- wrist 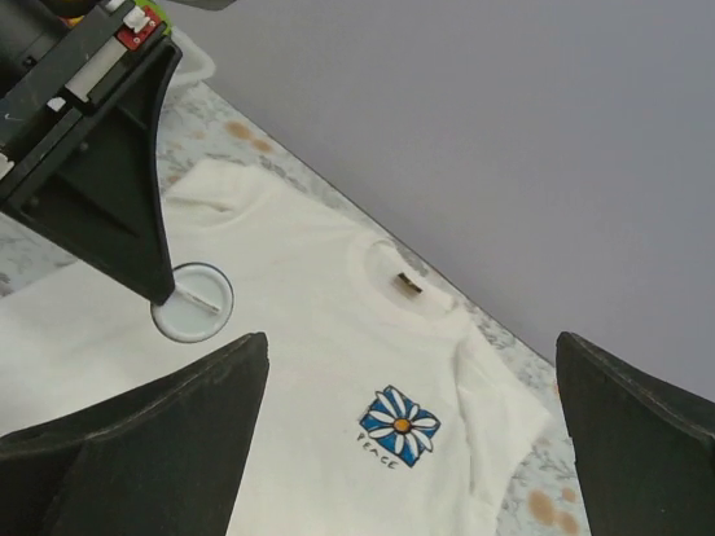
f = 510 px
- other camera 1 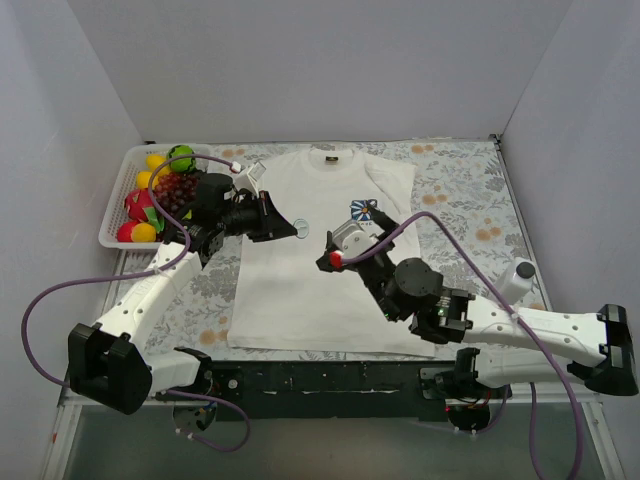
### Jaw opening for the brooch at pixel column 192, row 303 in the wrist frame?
3.2 cm

